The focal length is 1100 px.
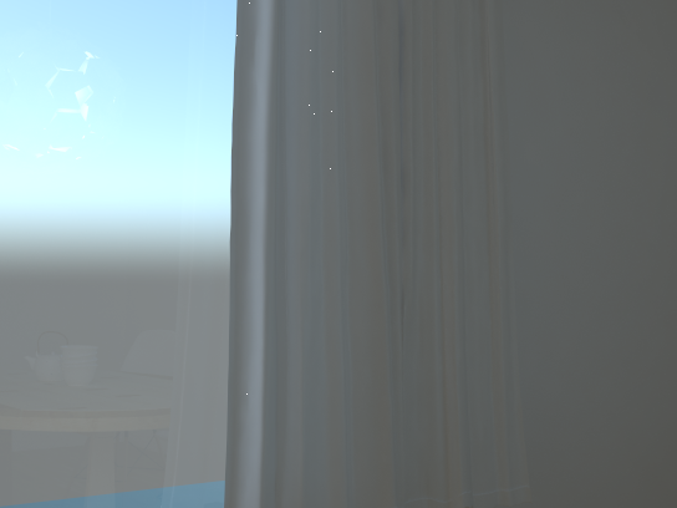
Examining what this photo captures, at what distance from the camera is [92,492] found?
230cm

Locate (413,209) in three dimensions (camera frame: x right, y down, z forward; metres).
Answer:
(0.17, -0.10, 2.51)

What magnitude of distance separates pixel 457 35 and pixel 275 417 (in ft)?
3.28

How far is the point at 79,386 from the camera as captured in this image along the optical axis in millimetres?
2287

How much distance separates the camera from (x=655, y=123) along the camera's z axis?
310 cm

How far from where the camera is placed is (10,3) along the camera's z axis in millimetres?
2219

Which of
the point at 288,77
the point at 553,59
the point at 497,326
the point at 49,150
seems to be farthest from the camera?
the point at 553,59

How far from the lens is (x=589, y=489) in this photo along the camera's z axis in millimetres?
2911

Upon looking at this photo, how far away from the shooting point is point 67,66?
89.7 inches

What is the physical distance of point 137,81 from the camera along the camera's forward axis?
7.74ft

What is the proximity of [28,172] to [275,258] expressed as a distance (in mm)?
523

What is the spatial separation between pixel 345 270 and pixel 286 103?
385mm

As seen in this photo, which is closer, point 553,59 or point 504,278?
point 504,278

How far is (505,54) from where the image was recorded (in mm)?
2797

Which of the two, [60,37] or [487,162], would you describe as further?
[487,162]

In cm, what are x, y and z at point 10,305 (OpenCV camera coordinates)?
(-63, 10, 222)

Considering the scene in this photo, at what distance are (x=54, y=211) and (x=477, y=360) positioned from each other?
1023 millimetres

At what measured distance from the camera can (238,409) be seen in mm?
2318

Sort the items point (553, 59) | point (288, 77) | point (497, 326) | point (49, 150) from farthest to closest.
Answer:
1. point (553, 59)
2. point (497, 326)
3. point (288, 77)
4. point (49, 150)

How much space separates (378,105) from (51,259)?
775 millimetres

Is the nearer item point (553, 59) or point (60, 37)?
point (60, 37)

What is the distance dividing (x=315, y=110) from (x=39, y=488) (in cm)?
93

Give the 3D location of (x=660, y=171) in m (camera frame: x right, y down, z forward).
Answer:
(0.92, -0.24, 3.10)
